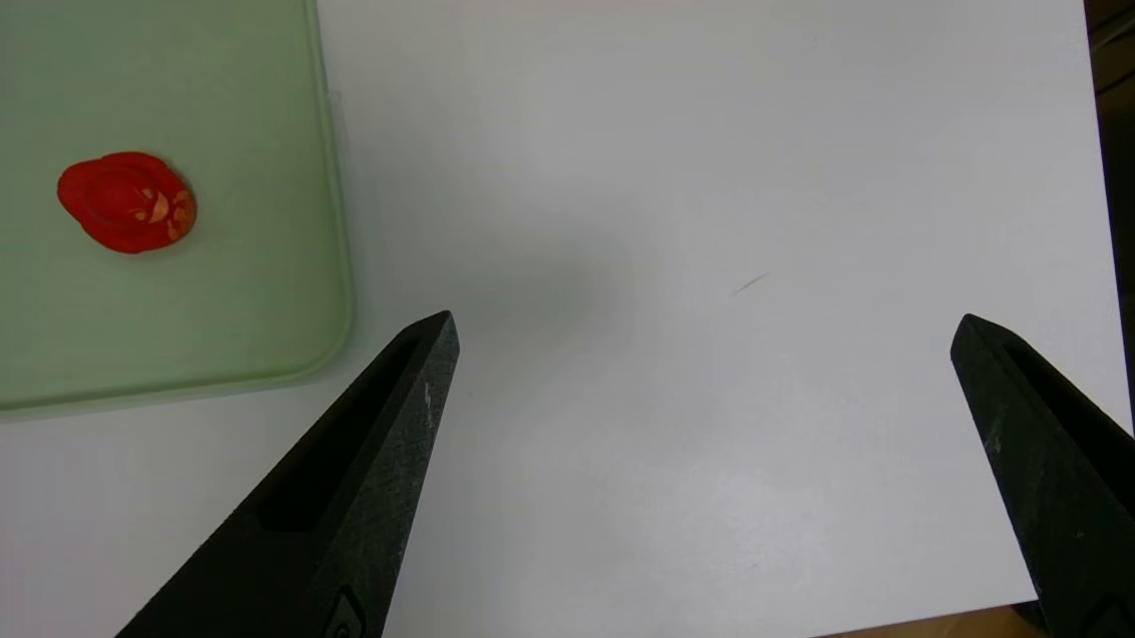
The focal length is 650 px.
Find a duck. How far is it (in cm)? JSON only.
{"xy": [125, 199], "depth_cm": 27.7}
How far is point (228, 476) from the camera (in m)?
0.318
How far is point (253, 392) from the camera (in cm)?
31.9
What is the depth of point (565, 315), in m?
0.332
